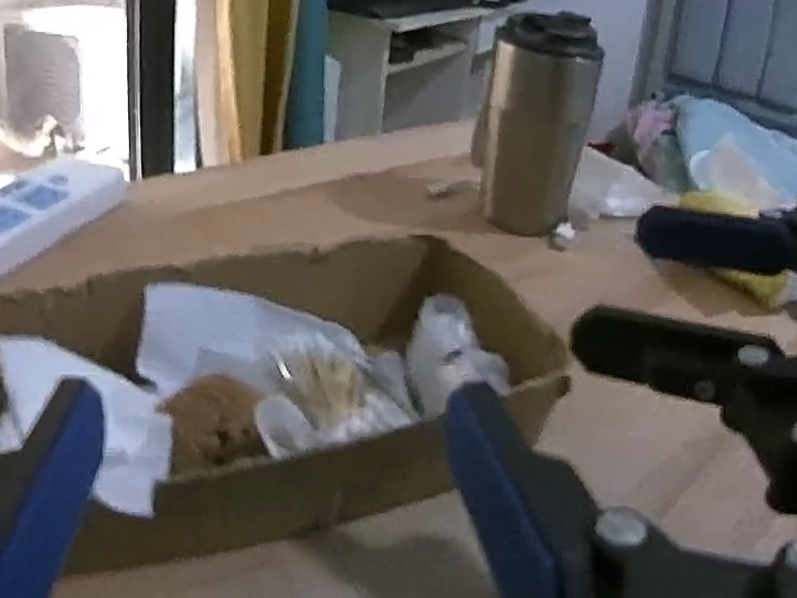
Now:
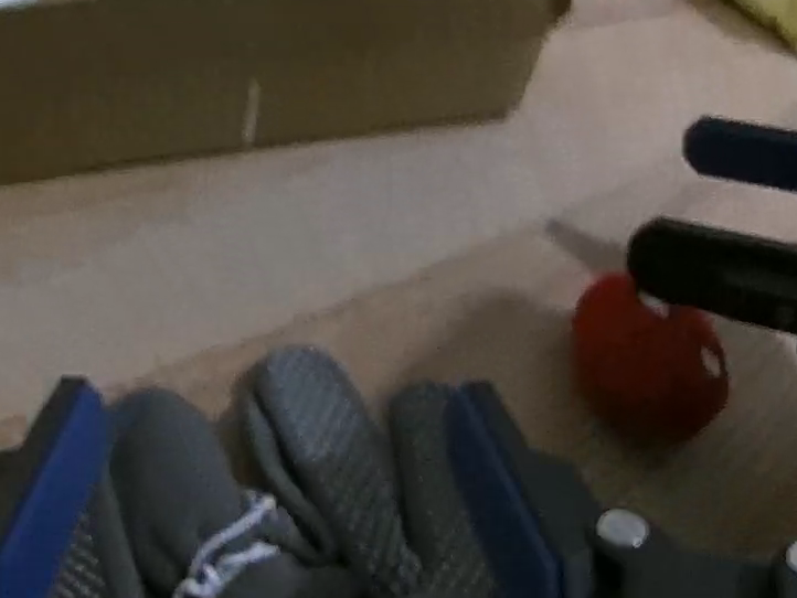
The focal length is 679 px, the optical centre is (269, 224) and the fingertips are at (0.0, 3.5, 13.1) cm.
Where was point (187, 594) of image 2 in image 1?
out of view
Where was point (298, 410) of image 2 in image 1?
out of view
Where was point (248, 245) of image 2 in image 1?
out of view
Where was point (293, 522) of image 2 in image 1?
out of view
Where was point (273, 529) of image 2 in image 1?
out of view
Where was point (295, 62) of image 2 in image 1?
[368, 473]
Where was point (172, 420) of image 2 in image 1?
out of view
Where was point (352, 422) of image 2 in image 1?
out of view
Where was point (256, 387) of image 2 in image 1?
out of view
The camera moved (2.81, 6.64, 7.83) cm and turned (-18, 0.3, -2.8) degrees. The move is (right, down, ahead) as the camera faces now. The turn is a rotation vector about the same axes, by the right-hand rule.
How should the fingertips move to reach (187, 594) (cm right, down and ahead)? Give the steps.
Match in image 1: out of view, so can't triangulate
Estimated depth ≈ 11.2 cm
Right of the camera ≈ -1.5 cm
Down from the camera ≈ 6.9 cm
Offset = (right, down, depth) − fingertips = (-1.5, 6.9, 11.2) − (0.0, 3.5, 13.1) = (-1.5, 3.4, -1.9) cm
Would the fingertips close on that exact spot? no
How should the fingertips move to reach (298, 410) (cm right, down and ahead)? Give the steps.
Match in image 1: out of view, so can't triangulate
Estimated depth ≈ 14.9 cm
Right of the camera = (x − centre x) × depth / focal length = (298 − 269) × 14.9 / 679 = 0.6 cm
Down from the camera = (y − centre y) × depth / focal length = (410 − 224) × 14.9 / 679 = 4.1 cm
Offset = (right, down, depth) − fingertips = (0.6, 4.1, 14.9) − (0.0, 3.5, 13.1) = (0.6, 0.6, 1.8) cm
Would the fingertips close on that exact spot? no
